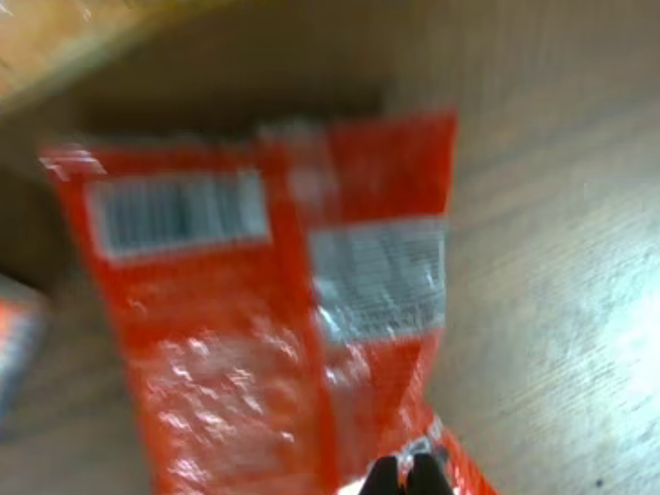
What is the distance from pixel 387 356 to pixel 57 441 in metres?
0.11

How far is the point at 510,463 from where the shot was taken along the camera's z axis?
21.2 cm

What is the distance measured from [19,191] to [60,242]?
0.02m

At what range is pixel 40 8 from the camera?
0.15 metres

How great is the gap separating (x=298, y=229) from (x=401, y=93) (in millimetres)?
64

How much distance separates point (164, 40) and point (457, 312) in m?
0.12

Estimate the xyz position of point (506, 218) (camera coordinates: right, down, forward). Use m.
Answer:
(0.062, -0.010, 0.200)

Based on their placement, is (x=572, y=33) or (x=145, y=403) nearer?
(x=145, y=403)

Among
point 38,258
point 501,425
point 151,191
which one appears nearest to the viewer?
point 151,191

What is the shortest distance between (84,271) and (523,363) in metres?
0.15

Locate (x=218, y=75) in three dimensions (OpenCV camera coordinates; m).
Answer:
(-0.032, -0.051, 0.183)

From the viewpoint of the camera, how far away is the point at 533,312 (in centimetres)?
20.5

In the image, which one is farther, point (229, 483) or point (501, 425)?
point (501, 425)

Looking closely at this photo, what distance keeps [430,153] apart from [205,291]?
72mm

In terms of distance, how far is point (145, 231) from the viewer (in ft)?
0.52

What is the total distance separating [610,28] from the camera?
0.20 metres

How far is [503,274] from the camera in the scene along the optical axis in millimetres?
202

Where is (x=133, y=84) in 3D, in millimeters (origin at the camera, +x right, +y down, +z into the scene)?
(-55, -47, 180)

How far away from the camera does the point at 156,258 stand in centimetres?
15.7

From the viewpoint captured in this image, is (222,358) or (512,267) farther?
(512,267)

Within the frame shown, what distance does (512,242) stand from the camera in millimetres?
201

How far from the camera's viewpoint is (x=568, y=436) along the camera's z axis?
0.21 meters

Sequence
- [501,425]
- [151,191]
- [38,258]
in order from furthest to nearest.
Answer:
1. [501,425]
2. [38,258]
3. [151,191]
